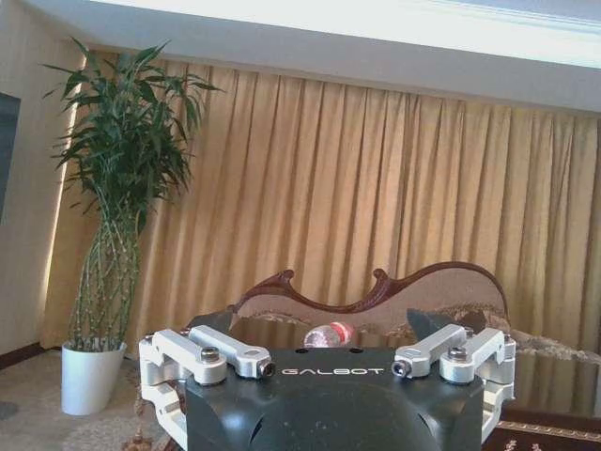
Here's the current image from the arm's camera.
<question>How far away does pixel <84, 201> sit from the point where this was shot?
1: 2.7 m
2: 9.2 m
3: 5.0 m
4: 1.5 m</question>
<answer>1</answer>
<question>I need to know: is pixel <561, 59> nearer the camera than pixel <528, 300> is?
1: No
2: Yes</question>
<answer>2</answer>
<question>Please compare pixel <209, 300> and pixel <90, 148> and say which is nearer to the camera.
1: pixel <90, 148>
2: pixel <209, 300></question>
<answer>1</answer>
<question>1 m — is pixel <523, 315> closer than that to the camera?
1: No
2: Yes</question>
<answer>1</answer>
<question>I want to know how far pixel <209, 300> is from pixel <84, 201>.
1: 1.8 m
2: 1.2 m</question>
<answer>2</answer>
